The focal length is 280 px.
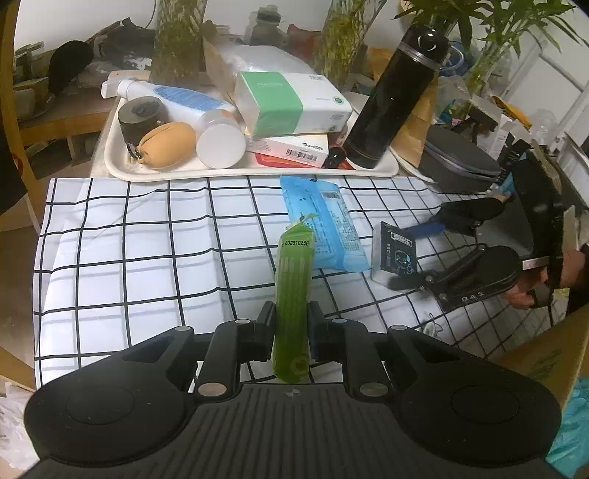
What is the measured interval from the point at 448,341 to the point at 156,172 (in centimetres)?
38.1

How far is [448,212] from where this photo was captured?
0.924ft

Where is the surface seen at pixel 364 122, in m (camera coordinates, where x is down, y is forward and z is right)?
(-0.177, 0.358, 0.105)

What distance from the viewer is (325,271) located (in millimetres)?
271

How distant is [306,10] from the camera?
65.4cm

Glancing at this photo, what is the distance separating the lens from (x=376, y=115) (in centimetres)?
34.0

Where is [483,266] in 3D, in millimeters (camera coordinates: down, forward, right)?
(19, 202, 172)

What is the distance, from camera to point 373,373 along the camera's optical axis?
0.066 m

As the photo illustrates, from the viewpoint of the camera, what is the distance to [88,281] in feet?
0.608

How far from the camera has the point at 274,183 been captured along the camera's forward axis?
319 mm

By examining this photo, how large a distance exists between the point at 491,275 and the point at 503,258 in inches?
0.98

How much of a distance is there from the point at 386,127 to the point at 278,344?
13.34 inches

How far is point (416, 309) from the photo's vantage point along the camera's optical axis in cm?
27.8

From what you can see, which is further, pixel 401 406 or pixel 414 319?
pixel 414 319

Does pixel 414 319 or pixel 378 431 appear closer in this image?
pixel 378 431

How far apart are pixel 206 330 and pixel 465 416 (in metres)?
0.192

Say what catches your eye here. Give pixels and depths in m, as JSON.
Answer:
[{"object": "white bottle", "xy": [184, 105], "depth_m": 0.293}, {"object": "black bottle", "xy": [394, 100], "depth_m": 0.314}, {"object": "green pack", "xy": [293, 295], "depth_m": 0.138}]

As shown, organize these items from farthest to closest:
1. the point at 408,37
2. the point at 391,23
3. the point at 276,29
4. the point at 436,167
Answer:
the point at 391,23 > the point at 276,29 > the point at 436,167 > the point at 408,37
